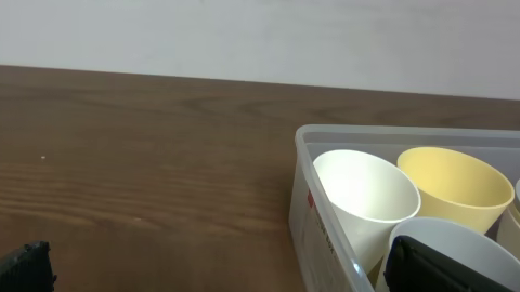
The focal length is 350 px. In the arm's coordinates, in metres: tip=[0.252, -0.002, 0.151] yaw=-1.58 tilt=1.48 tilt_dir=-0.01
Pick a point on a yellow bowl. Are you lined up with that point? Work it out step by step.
Yellow bowl: at (466, 190)
Going straight down, the gripper lands: below the picture
Error right in the picture ≈ 0.212 m
Error up in the picture ≈ 0.153 m
Picture right, in the arm's axes = (cos(yaw), sin(yaw)) = (cos(-1.58), sin(-1.58)) = (-0.009, -1.000)
Picture up, in the arm's axes = (-sin(yaw), cos(yaw)) = (1.000, -0.009)
Move = error right × picture right + error up × picture up = 0.212 × (-0.009, -1.000) + 0.153 × (1.000, -0.009) = (0.151, -0.213) m
New position = tip + move = (0.252, -0.002) + (0.151, -0.213) = (0.403, -0.215) m
Distance to move = √(0.151² + (-0.213)²) = 0.261 m
Lined up (within 0.02 m)? 0.261 ≥ 0.02, so no
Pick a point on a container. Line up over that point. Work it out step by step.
Container: at (519, 153)
Going straight down, the gripper lands: below the picture
Error right in the picture ≈ 0.282 m
Error up in the picture ≈ 0.197 m
Picture right, in the arm's axes = (cos(yaw), sin(yaw)) = (cos(-1.58), sin(-1.58)) = (-0.009, -1.000)
Picture up, in the arm's axes = (-sin(yaw), cos(yaw)) = (1.000, -0.009)
Move = error right × picture right + error up × picture up = 0.282 × (-0.009, -1.000) + 0.197 × (1.000, -0.009) = (0.194, -0.284) m
New position = tip + move = (0.252, -0.002) + (0.194, -0.284) = (0.446, -0.286) m
Distance to move = √(0.194² + (-0.284)²) = 0.344 m
Lined up to begin with (within 0.02 m)? 0.344 ≥ 0.02, so no
